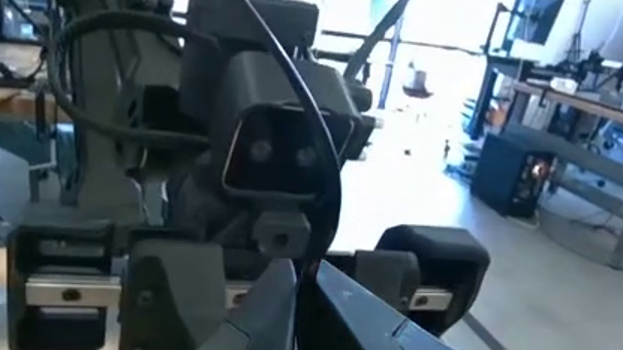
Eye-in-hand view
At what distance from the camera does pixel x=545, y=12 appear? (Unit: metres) 3.906 metres
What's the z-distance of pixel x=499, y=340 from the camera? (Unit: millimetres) 2120 millimetres
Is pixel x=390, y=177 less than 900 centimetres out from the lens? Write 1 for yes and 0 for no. 1
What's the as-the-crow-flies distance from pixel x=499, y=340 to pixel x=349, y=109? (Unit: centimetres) 221.6 centimetres
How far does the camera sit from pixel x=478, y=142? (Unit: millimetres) 4512 millimetres
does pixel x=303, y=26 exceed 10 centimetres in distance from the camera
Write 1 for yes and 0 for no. 1
